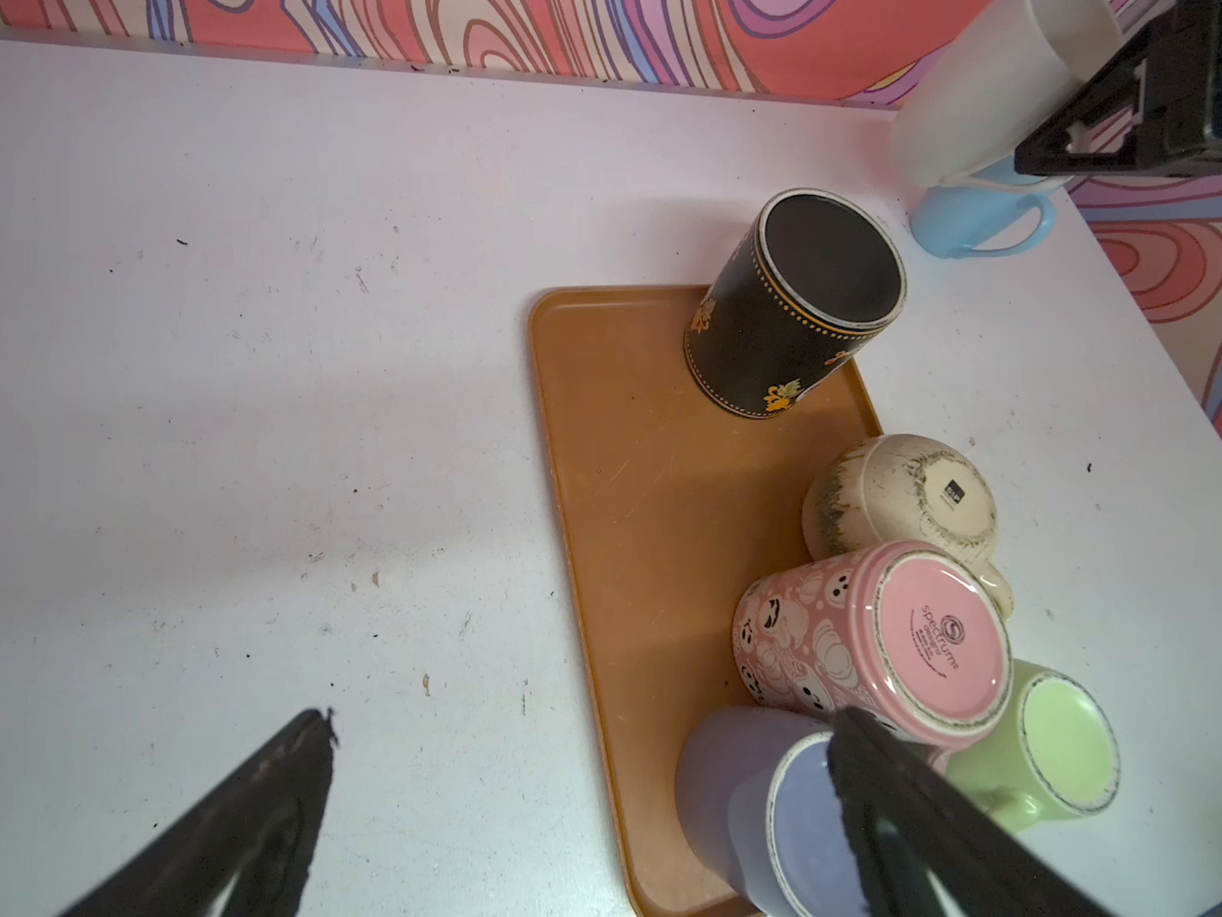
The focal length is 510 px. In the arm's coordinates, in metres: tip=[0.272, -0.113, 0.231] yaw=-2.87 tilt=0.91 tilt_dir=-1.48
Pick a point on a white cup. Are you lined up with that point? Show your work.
White cup: at (1031, 49)
Where the gripper would land if it went straight down: (488, 717)
Offset right in the image ≈ 0.260 m
Offset up in the image ≈ 0.310 m
Image right, in the arm's axes = (cos(yaw), sin(yaw)) = (cos(-2.87), sin(-2.87)) = (-0.963, -0.268)
Image up, in the arm's axes = (-sin(yaw), cos(yaw)) = (0.268, -0.963)
Move = offset right * image right + offset up * image up = 0.260 * (-0.963, -0.268) + 0.310 * (0.268, -0.963) = (-0.167, -0.368) m
Target = tip + move = (0.272, -0.113) + (-0.167, -0.368) = (0.105, -0.481) m
Length of the move = sqrt((-0.167)^2 + (-0.368)^2) = 0.404 m
Lined up (within 0.02 m)? 0.404 >= 0.02, so no
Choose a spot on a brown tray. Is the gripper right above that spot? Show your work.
Brown tray: at (680, 482)
Where the gripper would land if it went straight down: (488, 717)
Offset right in the image ≈ 0.125 m
Offset up in the image ≈ 0.139 m
Image right, in the arm's axes = (cos(yaw), sin(yaw)) = (cos(-2.87), sin(-2.87)) = (-0.963, -0.268)
Image up, in the arm's axes = (-sin(yaw), cos(yaw)) = (0.268, -0.963)
Move = offset right * image right + offset up * image up = 0.125 * (-0.963, -0.268) + 0.139 * (0.268, -0.963) = (-0.083, -0.167) m
Target = tip + move = (0.272, -0.113) + (-0.083, -0.167) = (0.189, -0.280) m
Length of the move = sqrt((-0.083)^2 + (-0.167)^2) = 0.186 m
Lined up (within 0.02 m)? 0.186 >= 0.02, so no
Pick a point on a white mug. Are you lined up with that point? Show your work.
White mug: at (904, 488)
Where the gripper would land if it went straight down: (488, 717)
Offset right in the image ≈ 0.225 m
Offset up in the image ≈ 0.111 m
Image right, in the arm's axes = (cos(yaw), sin(yaw)) = (cos(-2.87), sin(-2.87)) = (-0.963, -0.268)
Image up, in the arm's axes = (-sin(yaw), cos(yaw)) = (0.268, -0.963)
Move = offset right * image right + offset up * image up = 0.225 * (-0.963, -0.268) + 0.111 * (0.268, -0.963) = (-0.187, -0.167) m
Target = tip + move = (0.272, -0.113) + (-0.187, -0.167) = (0.085, -0.280) m
Length of the move = sqrt((-0.187)^2 + (-0.167)^2) = 0.251 m
Lined up (within 0.02 m)? 0.251 >= 0.02, so no
